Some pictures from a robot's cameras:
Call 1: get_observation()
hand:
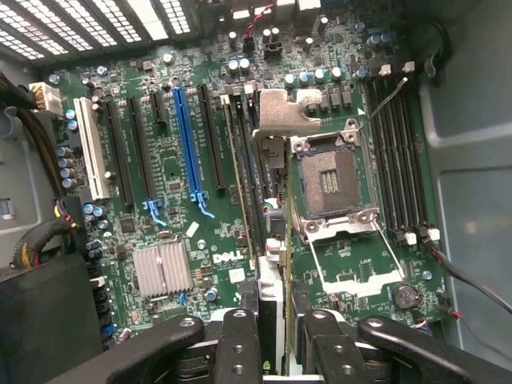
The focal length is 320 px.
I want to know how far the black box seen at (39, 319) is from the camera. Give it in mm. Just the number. 193
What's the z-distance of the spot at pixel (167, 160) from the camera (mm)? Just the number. 276
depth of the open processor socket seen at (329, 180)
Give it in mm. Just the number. 277
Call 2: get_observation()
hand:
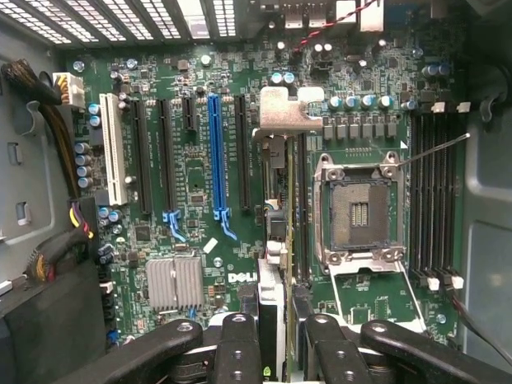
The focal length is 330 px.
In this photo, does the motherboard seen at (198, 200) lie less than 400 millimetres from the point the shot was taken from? yes
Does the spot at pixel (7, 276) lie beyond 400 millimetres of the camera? no
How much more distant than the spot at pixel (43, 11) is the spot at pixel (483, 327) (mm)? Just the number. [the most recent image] 71
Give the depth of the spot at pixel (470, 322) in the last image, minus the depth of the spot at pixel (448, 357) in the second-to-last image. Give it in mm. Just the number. 158
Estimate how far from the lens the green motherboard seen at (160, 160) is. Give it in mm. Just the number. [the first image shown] 276
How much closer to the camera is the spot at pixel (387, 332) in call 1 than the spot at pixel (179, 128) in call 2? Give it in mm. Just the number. 166
